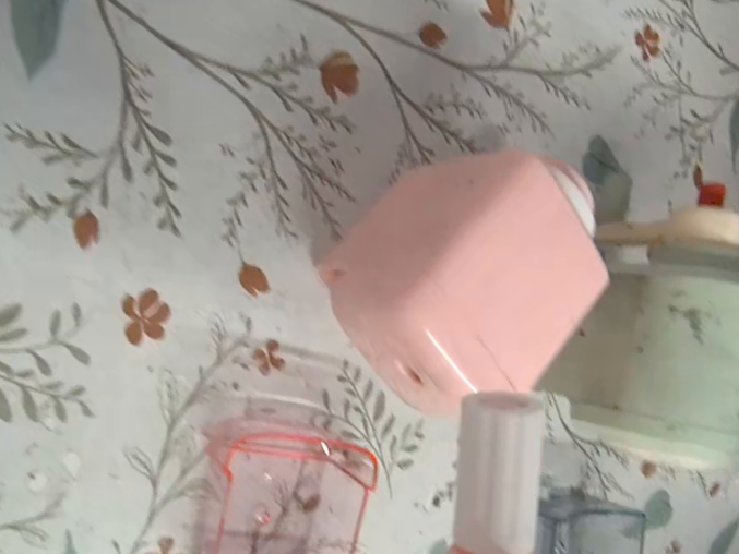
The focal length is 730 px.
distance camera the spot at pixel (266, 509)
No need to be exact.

Around 257 mm.

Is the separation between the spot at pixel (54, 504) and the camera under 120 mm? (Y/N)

N.

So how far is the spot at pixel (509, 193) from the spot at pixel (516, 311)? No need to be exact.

Around 31 mm.

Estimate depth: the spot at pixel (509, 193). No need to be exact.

Around 209 mm.

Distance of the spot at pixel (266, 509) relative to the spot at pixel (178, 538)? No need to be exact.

Around 32 mm.

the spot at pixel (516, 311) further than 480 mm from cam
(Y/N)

N.

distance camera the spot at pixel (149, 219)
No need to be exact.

Around 239 mm.

